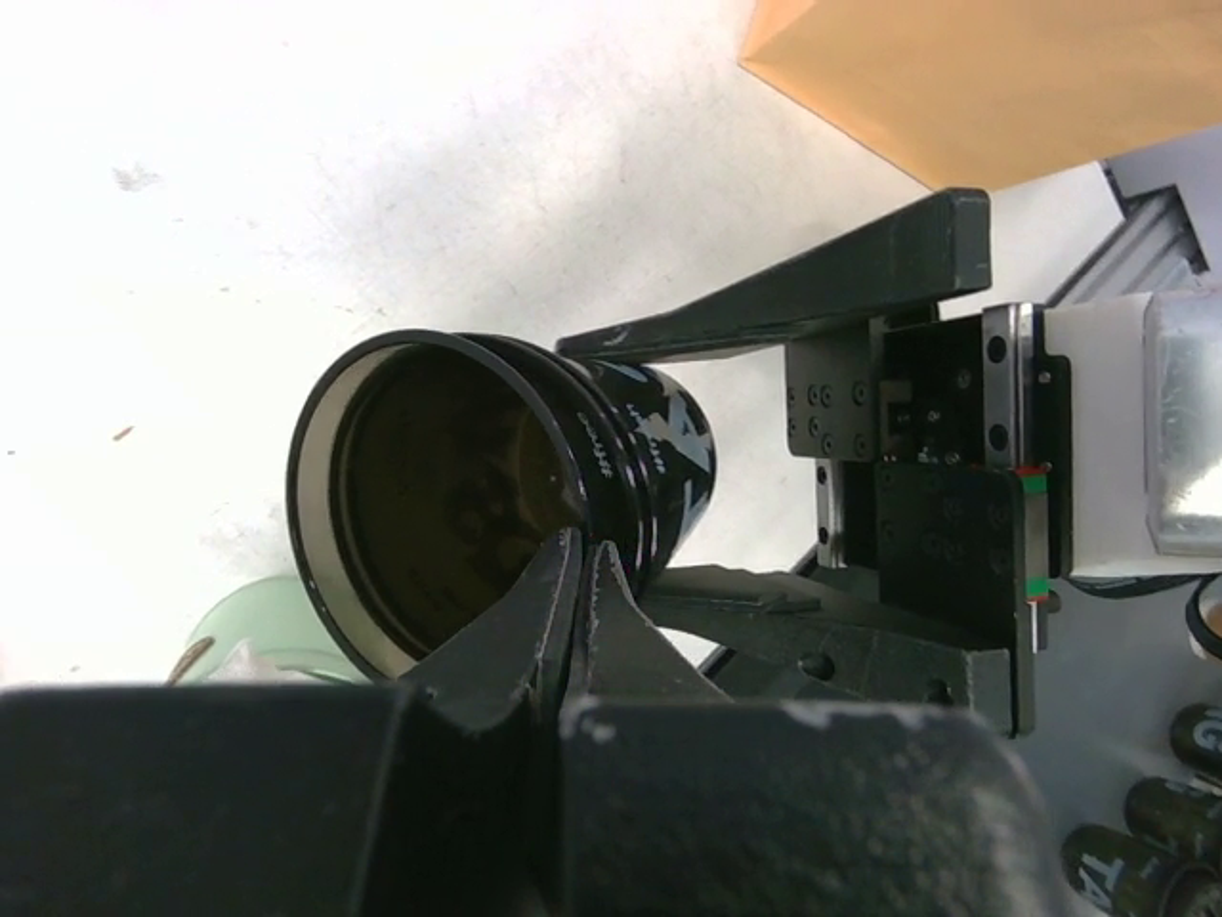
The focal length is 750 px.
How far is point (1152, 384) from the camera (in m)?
0.120
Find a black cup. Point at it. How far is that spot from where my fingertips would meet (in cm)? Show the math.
Where the fingertips would meet: pixel (581, 553), depth ≈ 14.9 cm
Black cup: pixel (447, 449), depth ≈ 22.3 cm
Forward = object depth − fingertip depth = 22.3 − 14.9 = 7.4 cm
Right of the fingertips ≈ -4.2 cm
Down from the fingertips ≈ -2.2 cm
Total distance = √(forward² + right² + down²) = √(7.4² + (-4.2)² + (-2.2)²) = 8.8 cm
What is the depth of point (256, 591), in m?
0.395
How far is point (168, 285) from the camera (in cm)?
38.7
